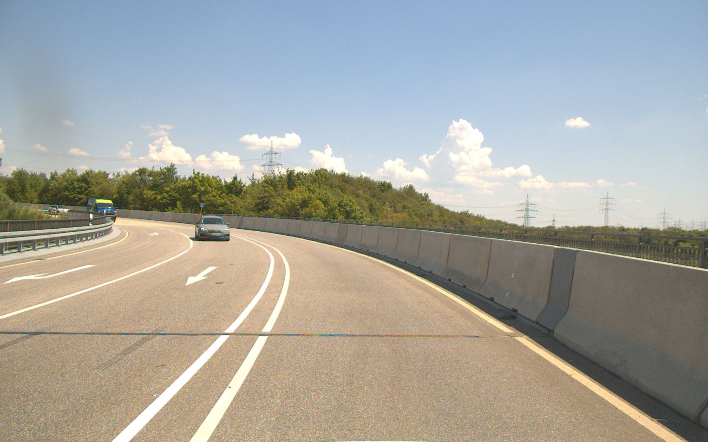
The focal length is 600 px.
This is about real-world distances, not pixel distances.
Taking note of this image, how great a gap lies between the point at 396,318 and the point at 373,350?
2.54 m

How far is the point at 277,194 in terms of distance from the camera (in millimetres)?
72295

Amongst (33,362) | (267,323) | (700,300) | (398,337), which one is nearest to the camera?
(700,300)

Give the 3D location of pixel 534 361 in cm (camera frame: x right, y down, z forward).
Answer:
(205, 152, 682)

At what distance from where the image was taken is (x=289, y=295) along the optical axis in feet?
40.4

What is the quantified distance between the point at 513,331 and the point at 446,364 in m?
2.53

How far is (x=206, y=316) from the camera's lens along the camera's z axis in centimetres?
974

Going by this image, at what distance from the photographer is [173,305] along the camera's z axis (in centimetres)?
1069

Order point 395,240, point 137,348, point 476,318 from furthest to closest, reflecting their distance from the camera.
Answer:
point 395,240, point 476,318, point 137,348

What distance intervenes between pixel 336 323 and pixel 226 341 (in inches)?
81.5

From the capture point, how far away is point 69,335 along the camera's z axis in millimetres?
8041

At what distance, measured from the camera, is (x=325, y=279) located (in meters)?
15.6

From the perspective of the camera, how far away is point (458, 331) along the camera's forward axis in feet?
28.5

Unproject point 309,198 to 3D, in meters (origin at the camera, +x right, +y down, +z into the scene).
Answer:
(-4.79, -2.25, 64.90)

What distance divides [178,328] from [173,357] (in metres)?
1.92

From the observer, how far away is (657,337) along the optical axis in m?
5.96

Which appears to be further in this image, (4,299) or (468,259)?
(468,259)

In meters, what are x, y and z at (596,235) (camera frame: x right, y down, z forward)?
(5.85, 0.34, 14.46)

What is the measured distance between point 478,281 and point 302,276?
16.5ft

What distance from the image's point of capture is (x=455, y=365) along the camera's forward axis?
6.60 m

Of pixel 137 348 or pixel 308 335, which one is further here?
pixel 308 335

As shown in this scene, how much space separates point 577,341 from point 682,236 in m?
4.84

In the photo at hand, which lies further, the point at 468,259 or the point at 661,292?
the point at 468,259
